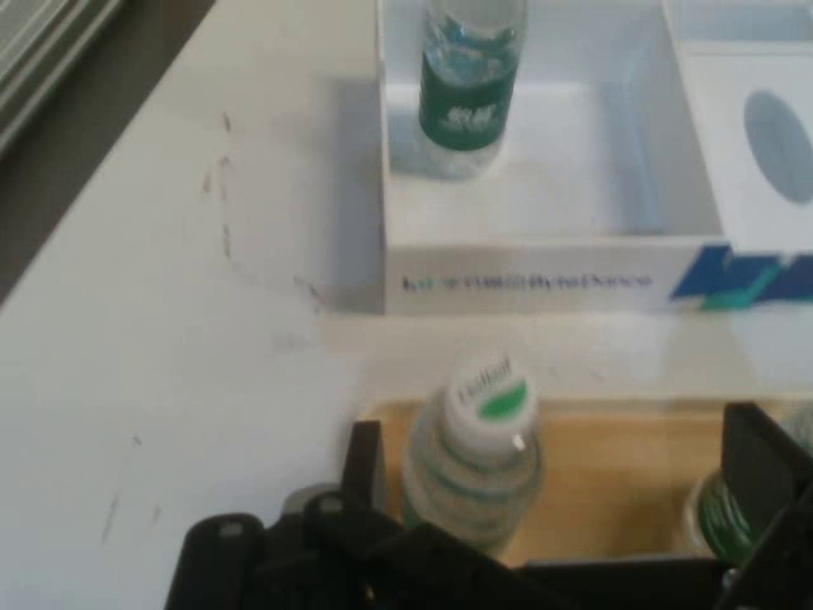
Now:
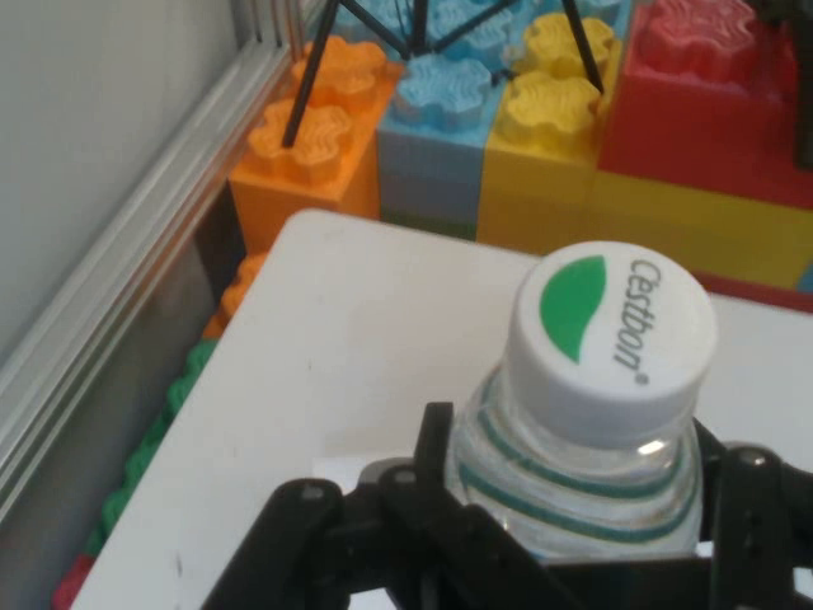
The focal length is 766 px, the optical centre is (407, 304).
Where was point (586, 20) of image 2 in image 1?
out of view
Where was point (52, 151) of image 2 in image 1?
out of view
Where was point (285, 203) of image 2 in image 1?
out of view
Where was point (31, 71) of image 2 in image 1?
out of view
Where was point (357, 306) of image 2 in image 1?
out of view
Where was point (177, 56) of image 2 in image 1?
out of view
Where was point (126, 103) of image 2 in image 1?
out of view
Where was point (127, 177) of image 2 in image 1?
out of view
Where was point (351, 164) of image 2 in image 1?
out of view
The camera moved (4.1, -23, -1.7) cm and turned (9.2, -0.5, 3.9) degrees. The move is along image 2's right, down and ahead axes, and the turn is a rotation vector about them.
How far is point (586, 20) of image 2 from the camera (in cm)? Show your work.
Match in image 1: out of view, so can't triangulate
Estimated depth ≈ 109.3 cm
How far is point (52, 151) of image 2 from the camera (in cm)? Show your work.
Match in image 1: out of view, so can't triangulate
Estimated depth ≈ 71.6 cm
